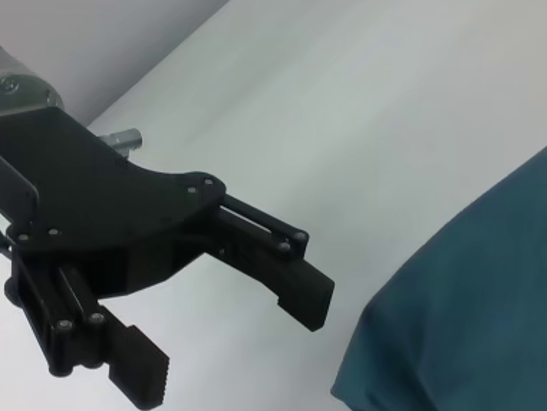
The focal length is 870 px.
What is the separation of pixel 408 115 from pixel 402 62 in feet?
0.182

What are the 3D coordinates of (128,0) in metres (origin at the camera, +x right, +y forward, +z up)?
(-0.129, 0.770, 0.183)

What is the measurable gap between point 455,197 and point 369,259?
0.051 m

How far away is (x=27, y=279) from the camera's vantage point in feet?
0.868

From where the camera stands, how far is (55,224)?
279mm

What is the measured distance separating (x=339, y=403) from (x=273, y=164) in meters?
0.200

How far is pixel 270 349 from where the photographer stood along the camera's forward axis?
43.3cm

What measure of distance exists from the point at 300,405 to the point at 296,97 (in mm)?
254

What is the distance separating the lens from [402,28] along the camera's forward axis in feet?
1.867

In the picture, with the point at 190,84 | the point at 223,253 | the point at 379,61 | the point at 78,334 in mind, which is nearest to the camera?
the point at 78,334

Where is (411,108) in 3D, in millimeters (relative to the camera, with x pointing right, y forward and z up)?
(78, 501, 55)

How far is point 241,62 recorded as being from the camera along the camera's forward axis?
2.218 ft

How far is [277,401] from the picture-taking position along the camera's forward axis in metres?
0.406

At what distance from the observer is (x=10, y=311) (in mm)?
626

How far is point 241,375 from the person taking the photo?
0.431m

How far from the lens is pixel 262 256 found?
12.17 inches

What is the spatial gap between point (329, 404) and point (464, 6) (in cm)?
27.6

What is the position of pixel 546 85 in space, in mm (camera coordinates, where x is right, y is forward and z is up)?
(135, 447, 60)

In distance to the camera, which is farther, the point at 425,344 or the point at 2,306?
the point at 2,306

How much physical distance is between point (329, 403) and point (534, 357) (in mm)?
93

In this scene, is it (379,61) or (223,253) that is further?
(379,61)

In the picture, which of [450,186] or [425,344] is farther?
[450,186]

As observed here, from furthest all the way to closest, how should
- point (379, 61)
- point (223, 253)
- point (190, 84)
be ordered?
point (190, 84), point (379, 61), point (223, 253)
